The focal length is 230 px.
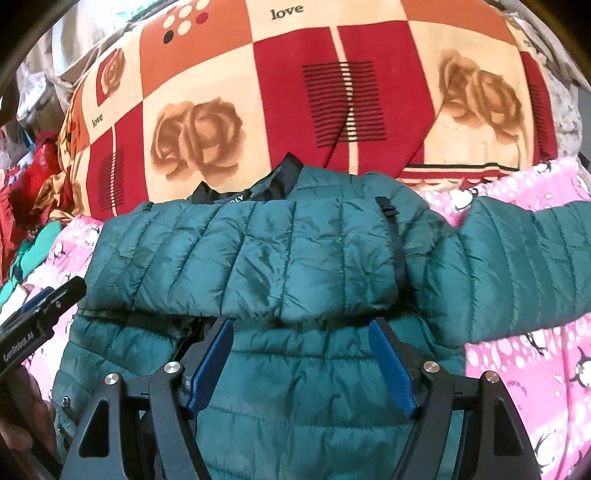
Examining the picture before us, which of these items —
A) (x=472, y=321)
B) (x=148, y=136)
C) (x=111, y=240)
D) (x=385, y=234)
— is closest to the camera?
(x=472, y=321)

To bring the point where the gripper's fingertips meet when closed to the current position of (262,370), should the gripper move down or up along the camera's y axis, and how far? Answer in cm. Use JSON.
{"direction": "down", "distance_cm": 4.2}

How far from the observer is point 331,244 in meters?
0.206

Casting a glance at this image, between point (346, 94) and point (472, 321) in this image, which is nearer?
point (472, 321)

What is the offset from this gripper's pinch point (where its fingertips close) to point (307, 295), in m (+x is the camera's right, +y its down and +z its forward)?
(0.007, -0.010, 0.051)

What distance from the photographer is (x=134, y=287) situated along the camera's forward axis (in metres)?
0.185

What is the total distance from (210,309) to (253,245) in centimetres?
7.4

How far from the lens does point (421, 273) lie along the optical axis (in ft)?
0.565

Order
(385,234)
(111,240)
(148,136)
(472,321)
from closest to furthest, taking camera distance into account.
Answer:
(472,321) < (385,234) < (111,240) < (148,136)

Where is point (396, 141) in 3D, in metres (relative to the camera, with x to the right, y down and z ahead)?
(0.141, -0.172, 0.271)

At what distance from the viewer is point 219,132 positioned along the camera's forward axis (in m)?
0.306

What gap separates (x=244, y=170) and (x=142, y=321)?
25.5 centimetres

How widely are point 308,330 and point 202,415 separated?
10.6 cm

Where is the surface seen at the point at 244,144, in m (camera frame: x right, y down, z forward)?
(-0.081, -0.179, 0.309)

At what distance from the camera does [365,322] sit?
16.8cm

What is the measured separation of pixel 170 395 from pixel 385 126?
1.175 feet

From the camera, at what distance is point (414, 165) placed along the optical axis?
27.7 centimetres

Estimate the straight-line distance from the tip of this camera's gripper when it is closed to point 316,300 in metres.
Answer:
0.050

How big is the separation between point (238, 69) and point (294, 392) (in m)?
0.423

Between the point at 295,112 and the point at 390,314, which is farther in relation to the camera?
the point at 295,112

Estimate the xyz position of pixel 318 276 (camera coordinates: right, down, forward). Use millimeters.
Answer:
(18, 12, 189)

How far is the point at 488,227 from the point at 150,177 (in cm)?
52.5

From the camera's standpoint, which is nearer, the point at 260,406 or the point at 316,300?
the point at 260,406

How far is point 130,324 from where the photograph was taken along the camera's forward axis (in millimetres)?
183

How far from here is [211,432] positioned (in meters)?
0.118

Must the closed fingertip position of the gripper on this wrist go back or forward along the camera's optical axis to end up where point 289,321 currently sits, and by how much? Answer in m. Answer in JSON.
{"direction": "forward", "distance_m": 0.044}

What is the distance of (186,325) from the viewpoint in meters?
0.176
